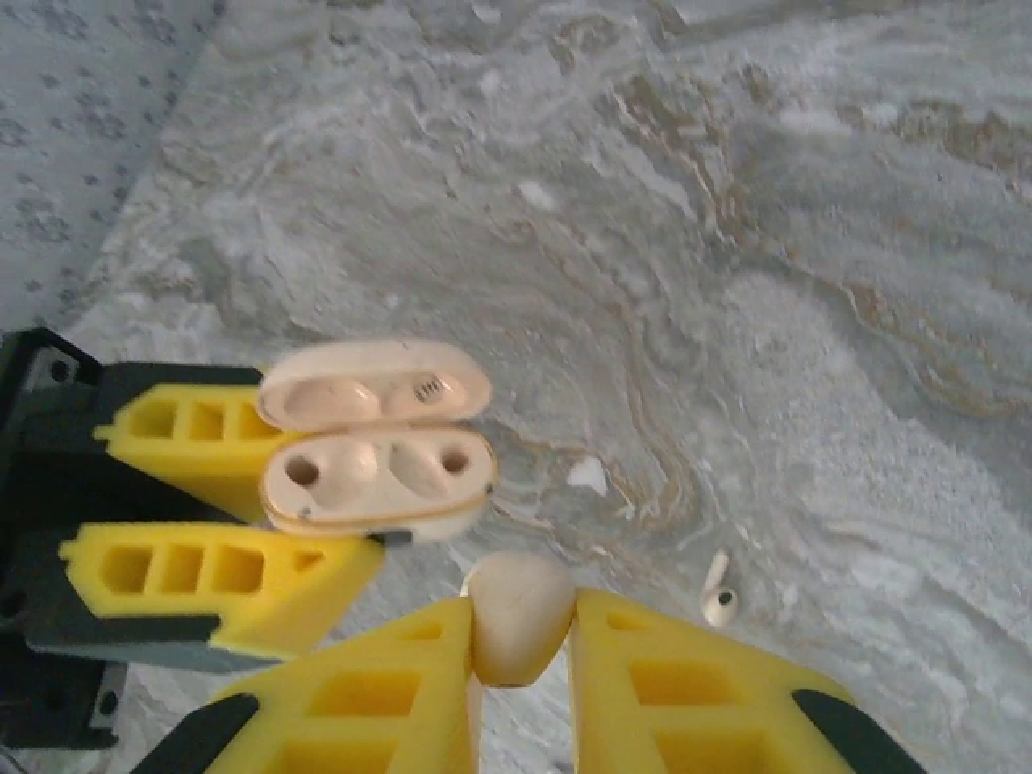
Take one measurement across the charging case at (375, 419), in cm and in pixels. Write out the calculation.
Real size ≈ 4.1 cm
Opposite edges: (373, 341), (380, 534)
Size in pixels = √((380 − 373)² + (534 − 341)²) = 193 px
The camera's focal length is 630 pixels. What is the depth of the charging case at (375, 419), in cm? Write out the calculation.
Depth = focal length × real size / size in pixels = 630 × 4.1 / 193 = 13.4 cm
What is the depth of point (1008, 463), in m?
0.246
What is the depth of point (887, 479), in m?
0.262
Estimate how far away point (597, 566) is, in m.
0.300
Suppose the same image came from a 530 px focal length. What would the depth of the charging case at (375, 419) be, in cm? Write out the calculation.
Depth = focal length × real size / size in pixels = 530 × 4.1 / 193 = 11.3 cm
